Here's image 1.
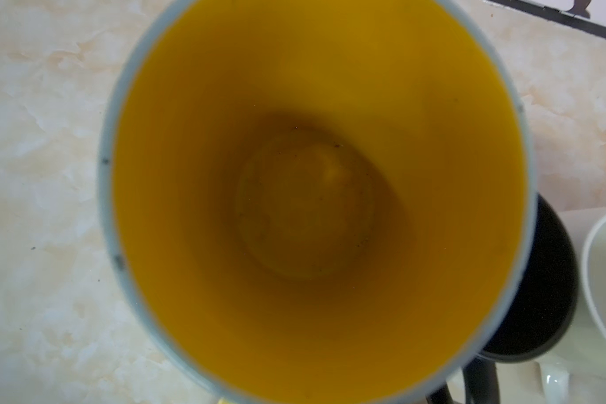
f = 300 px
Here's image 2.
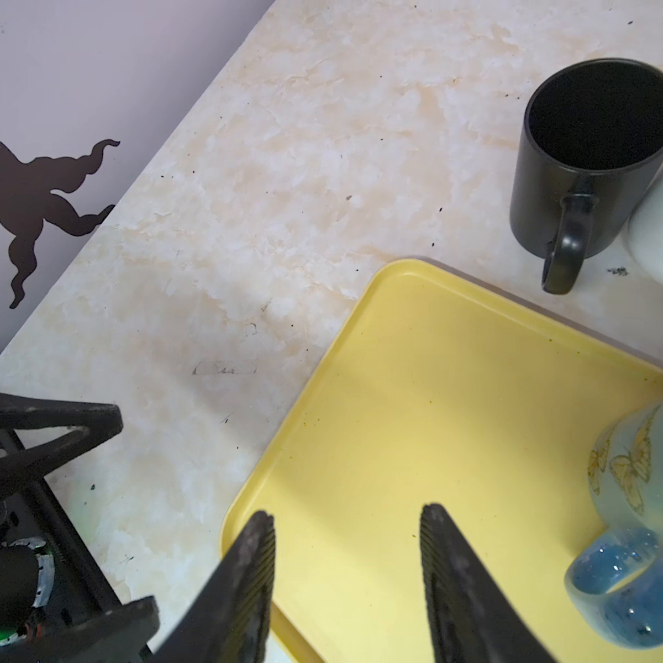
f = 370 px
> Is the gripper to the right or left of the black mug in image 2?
left
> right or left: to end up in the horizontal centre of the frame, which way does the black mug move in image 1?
left
